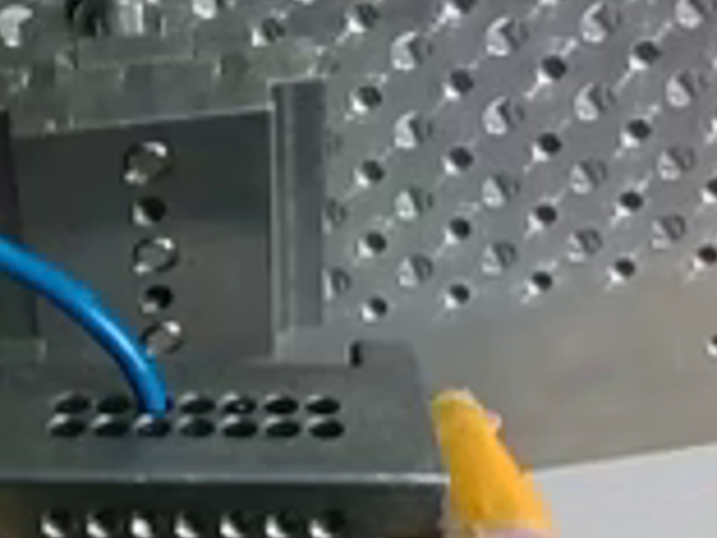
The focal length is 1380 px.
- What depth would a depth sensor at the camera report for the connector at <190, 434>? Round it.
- The image puts the connector at <190, 434> at a depth of 5 inches.
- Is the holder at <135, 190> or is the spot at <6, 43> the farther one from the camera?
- Of the holder at <135, 190> and the spot at <6, 43>, the one with the larger depth is the spot at <6, 43>.
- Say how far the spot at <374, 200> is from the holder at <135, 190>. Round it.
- The actual distance between the spot at <374, 200> and the holder at <135, 190> is close to 6 inches.
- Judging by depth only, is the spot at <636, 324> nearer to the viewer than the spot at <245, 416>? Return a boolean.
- false
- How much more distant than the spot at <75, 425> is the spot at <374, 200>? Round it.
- The difference in camera distance, the spot at <374, 200> minus the spot at <75, 425>, is 8 inches.
